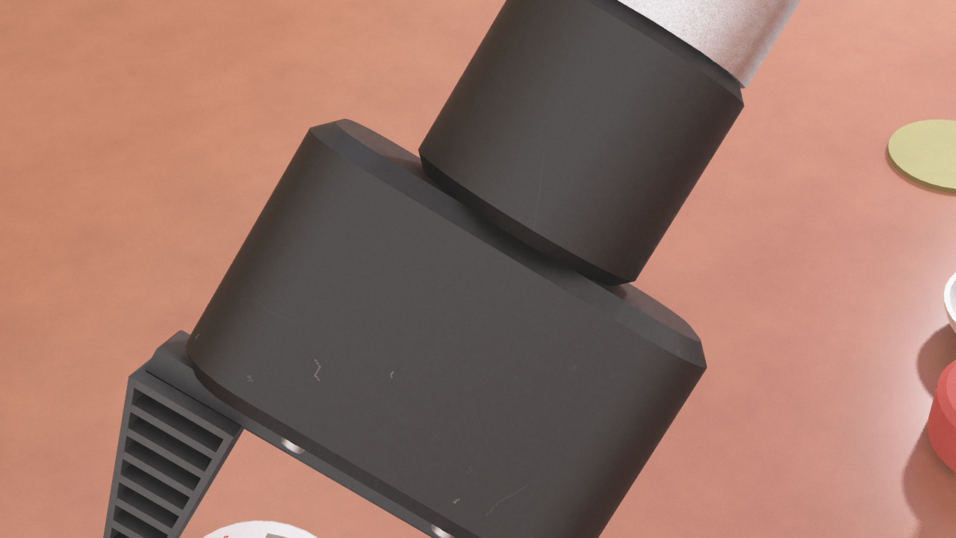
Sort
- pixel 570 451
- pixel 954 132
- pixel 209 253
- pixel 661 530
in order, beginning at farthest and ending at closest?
pixel 954 132, pixel 209 253, pixel 661 530, pixel 570 451

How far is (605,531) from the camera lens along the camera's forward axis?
68.0 centimetres

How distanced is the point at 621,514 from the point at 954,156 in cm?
40.2

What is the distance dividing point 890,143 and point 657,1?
74.3 cm

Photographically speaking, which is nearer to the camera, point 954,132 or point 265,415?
point 265,415

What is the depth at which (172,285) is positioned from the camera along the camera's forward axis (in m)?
0.841

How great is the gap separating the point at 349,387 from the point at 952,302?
0.611 metres

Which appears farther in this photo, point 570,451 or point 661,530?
point 661,530

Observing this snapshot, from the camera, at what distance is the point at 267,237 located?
0.833 ft

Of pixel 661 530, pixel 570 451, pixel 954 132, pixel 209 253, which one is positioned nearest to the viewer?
pixel 570 451

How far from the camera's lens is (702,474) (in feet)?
2.325

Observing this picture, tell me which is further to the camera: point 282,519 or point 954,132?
point 954,132

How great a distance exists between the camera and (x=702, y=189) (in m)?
0.907

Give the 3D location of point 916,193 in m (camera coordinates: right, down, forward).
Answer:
(0.294, -0.051, 0.898)

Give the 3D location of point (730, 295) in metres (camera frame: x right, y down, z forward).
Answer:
(0.155, 0.016, 0.821)

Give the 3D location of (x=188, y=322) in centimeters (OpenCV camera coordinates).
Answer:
(-17.6, 3.3, 81.4)

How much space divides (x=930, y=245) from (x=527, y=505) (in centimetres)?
66.3

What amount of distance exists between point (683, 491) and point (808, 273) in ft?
0.666

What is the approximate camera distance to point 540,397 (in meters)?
0.252

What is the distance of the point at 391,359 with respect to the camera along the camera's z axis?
25.2cm

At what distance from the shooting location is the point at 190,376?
267 millimetres

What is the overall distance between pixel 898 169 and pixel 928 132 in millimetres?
51

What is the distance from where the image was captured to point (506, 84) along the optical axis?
9.79 inches
